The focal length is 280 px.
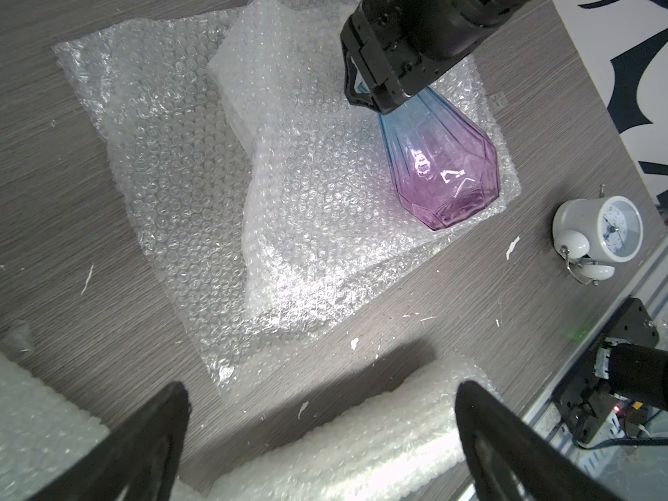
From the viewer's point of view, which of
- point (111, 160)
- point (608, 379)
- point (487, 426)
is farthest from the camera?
point (608, 379)

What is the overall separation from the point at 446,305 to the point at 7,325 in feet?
1.30

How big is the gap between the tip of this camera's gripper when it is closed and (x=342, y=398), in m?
0.21

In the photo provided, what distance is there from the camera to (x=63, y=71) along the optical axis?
217mm

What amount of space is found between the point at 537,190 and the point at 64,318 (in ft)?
1.74

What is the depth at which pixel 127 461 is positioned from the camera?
0.07 m

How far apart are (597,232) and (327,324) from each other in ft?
1.07

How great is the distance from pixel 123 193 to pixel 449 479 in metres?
0.42

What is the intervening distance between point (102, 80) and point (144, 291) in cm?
17.3

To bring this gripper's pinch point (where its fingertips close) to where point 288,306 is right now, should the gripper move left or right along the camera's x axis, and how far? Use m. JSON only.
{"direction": "left", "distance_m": 0.038}

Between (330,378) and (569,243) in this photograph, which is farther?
(569,243)

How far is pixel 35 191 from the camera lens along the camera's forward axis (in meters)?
0.21

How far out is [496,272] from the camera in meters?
0.36

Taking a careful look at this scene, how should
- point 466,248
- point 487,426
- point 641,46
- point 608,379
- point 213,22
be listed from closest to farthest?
1. point 487,426
2. point 213,22
3. point 466,248
4. point 608,379
5. point 641,46

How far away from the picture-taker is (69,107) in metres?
0.22

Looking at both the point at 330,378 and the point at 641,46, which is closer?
the point at 330,378

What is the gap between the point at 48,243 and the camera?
20.8 centimetres

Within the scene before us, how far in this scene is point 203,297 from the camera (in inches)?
9.54

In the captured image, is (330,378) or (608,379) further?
(608,379)

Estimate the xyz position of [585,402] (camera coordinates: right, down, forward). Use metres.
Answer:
(0.308, 0.175, 0.370)

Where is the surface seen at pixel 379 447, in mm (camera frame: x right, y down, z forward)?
(36, 146, 231)

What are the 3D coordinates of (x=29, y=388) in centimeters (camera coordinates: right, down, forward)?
(-19.8, 8.4, 17.3)

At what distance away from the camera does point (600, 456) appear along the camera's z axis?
386mm

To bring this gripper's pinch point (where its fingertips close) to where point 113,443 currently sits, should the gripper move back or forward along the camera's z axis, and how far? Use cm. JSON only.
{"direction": "back", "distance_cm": 3.1}

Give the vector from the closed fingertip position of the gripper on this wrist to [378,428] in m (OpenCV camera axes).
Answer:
(0.041, 0.090, 0.142)

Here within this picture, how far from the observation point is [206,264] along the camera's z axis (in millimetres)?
244

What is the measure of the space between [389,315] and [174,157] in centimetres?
25.4
